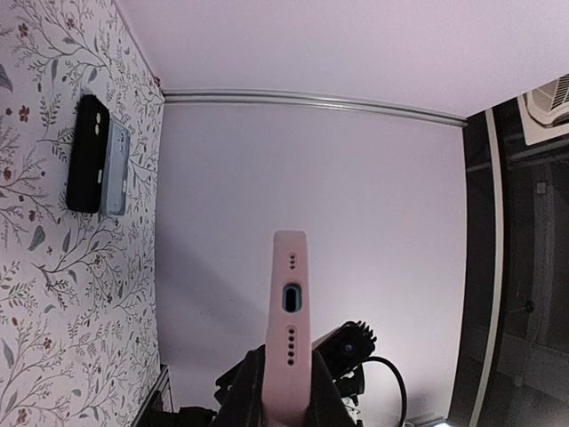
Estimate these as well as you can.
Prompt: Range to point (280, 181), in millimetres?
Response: 785 mm

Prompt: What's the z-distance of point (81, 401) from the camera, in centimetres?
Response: 27.7 cm

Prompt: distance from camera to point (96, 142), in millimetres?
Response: 360 mm

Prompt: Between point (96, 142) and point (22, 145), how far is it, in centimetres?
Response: 15.5 cm

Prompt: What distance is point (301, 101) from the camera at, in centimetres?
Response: 79.8 cm

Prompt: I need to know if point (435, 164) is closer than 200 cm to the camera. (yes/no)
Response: yes

